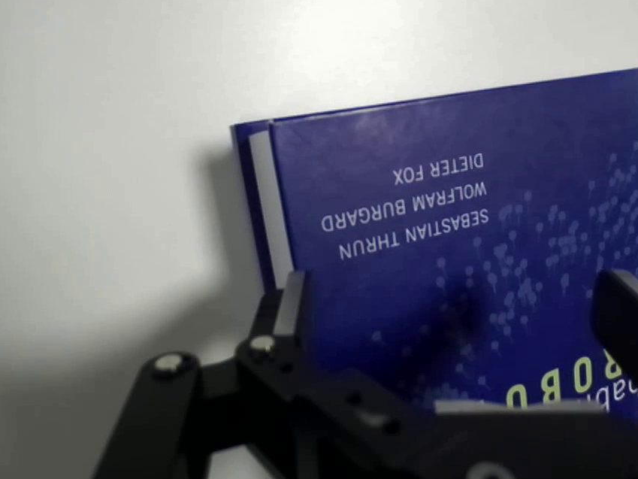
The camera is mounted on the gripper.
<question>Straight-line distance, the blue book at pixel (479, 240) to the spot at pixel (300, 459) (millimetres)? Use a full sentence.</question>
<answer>Measured in 3D, the distance from the blue book at pixel (479, 240) to the spot at pixel (300, 459) is 108 millimetres.</answer>
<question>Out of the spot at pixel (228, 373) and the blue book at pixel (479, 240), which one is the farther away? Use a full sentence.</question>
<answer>Comparing how far the spot at pixel (228, 373) and the blue book at pixel (479, 240) are from the camera, the farther is the blue book at pixel (479, 240).</answer>
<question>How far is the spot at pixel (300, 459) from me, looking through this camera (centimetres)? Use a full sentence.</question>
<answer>The range from the camera to the spot at pixel (300, 459) is 9.9 centimetres.</answer>
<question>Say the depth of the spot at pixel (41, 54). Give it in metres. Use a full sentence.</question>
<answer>The spot at pixel (41, 54) appears at a camera distance of 0.157 metres.</answer>
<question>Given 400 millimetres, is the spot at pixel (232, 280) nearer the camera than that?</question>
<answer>Yes</answer>
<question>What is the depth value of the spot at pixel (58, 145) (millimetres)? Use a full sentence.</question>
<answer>From the viewpoint of this photo, the spot at pixel (58, 145) is 162 millimetres away.</answer>
